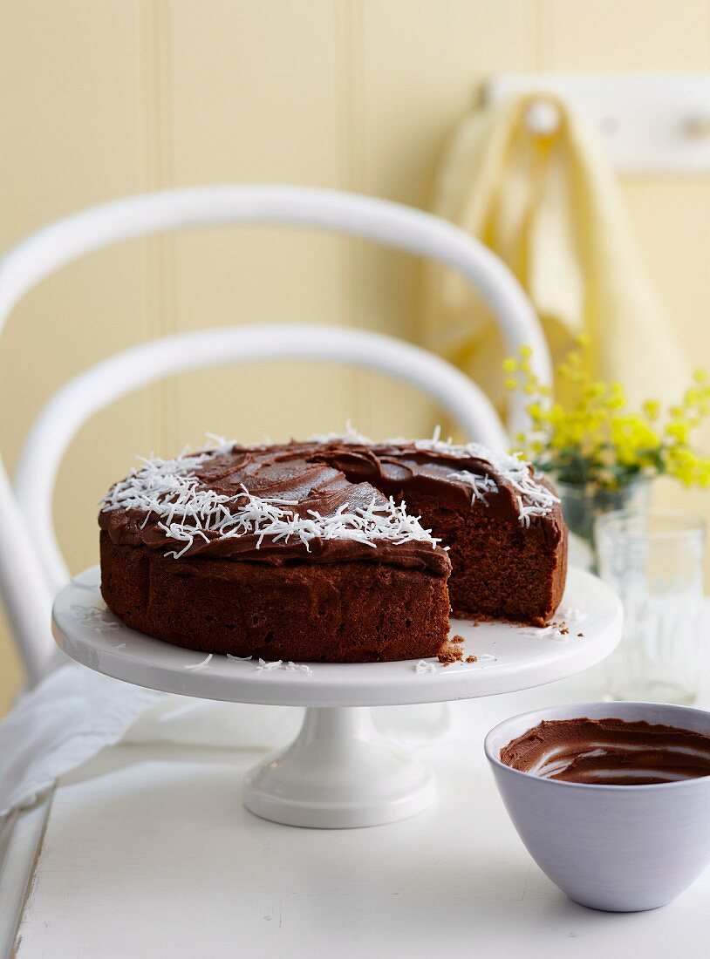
[request] camera to the cake stand pedestal base distance pls
[metres]
[reply] 0.84 m
[request] camera to pixel (343, 315) distance pls
[metres]
[reply] 1.58 m
[request] camera to the yellow fabric hanging distance pls
[metres]
[reply] 1.47 m
[request] camera to pixel (461, 478) distance pls
[metres]
[reply] 0.89 m
[request] camera to pixel (403, 195) distance pls
[metres]
[reply] 1.56 m
